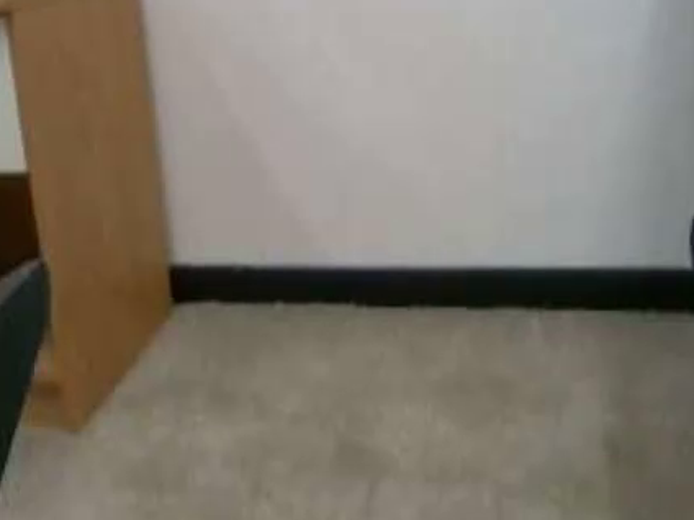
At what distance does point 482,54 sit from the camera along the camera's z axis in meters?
1.12

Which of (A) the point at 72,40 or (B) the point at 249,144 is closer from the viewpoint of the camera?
(A) the point at 72,40

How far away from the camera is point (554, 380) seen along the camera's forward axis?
1.05 m

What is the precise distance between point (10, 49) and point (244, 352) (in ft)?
1.51

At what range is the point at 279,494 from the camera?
0.92 m

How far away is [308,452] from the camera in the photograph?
0.98m

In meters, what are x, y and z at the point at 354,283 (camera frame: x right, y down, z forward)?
(0.009, 0.025, 1.256)

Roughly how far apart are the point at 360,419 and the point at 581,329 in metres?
0.34

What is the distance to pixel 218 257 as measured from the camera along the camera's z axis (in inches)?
51.15

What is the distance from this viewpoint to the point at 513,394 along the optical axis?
1.03 m

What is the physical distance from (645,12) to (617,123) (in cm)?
11.7

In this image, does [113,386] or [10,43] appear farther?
[113,386]

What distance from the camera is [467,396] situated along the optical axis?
104.0 centimetres

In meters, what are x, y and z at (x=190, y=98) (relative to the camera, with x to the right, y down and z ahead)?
(-0.244, -0.189, 1.235)

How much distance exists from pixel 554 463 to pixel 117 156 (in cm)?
66.3

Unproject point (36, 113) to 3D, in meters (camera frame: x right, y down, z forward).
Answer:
(-0.379, -0.135, 0.959)

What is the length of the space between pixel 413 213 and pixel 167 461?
1.475ft

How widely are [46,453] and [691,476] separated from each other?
759mm

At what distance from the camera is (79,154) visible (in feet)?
3.43

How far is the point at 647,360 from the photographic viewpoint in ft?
3.50

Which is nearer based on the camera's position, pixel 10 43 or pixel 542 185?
pixel 10 43
